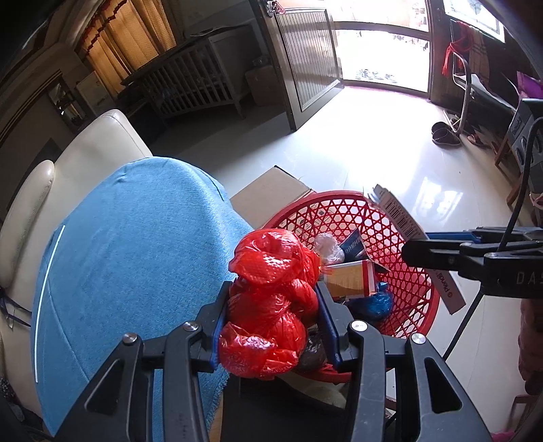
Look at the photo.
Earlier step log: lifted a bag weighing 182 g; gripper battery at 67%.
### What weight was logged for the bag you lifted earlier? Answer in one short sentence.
The bag's logged weight was 182 g.

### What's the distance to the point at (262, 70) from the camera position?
134.0 centimetres.

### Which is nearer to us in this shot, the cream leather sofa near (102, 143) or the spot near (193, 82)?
The cream leather sofa.

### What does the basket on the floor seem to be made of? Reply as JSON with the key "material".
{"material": "plastic"}

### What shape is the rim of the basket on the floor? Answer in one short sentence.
The basket's rim is round.

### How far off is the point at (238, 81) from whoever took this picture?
143.4 centimetres.

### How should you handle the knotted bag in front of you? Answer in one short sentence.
Grip it gently but securely, so the thin plastic doesn't tear or slip.

